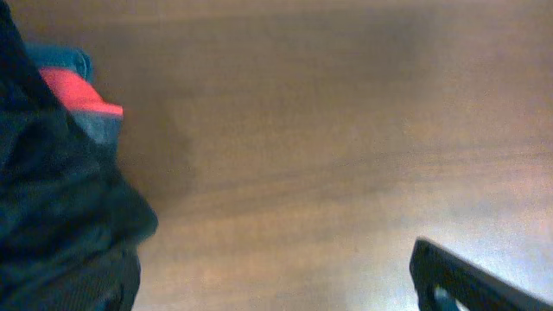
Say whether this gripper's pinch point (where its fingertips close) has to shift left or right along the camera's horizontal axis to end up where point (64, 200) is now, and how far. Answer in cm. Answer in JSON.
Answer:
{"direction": "left", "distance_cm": 17.8}

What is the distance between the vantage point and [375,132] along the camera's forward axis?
0.391 meters

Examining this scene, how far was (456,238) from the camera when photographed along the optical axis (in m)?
0.378

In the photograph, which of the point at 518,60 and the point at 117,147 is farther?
the point at 518,60

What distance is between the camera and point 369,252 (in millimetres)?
362

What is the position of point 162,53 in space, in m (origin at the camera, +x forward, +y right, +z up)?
(0.379, -0.155, 0.139)

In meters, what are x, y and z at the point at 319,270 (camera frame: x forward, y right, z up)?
(0.352, 0.053, -0.144)

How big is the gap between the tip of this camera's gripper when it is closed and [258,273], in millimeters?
272

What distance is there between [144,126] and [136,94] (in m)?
0.045

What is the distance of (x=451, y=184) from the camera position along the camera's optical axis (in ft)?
1.279

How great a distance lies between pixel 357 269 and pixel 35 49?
18.78 inches

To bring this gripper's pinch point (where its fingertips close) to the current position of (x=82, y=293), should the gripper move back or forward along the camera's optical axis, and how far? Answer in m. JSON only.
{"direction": "back", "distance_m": 0.027}

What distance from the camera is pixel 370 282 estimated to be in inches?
14.01

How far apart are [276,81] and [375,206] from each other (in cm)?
21.6

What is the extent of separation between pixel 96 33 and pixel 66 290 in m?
0.416

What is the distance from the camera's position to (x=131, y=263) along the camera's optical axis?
0.092 metres

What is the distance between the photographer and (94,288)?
7.2 cm

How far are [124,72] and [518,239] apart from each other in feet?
1.919

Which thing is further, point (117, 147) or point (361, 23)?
point (361, 23)

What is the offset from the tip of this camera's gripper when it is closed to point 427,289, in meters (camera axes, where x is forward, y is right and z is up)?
(-0.009, 0.047, -0.008)

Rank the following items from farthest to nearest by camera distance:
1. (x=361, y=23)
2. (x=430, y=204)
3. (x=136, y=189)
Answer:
(x=361, y=23) → (x=430, y=204) → (x=136, y=189)

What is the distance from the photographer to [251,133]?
1.222 feet

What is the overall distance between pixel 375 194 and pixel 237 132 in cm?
20.2

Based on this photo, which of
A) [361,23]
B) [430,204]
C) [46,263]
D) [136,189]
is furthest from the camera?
[361,23]

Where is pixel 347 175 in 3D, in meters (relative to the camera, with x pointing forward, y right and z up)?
(0.377, 0.095, -0.026)

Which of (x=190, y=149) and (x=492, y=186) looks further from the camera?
(x=492, y=186)

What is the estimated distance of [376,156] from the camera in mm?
385
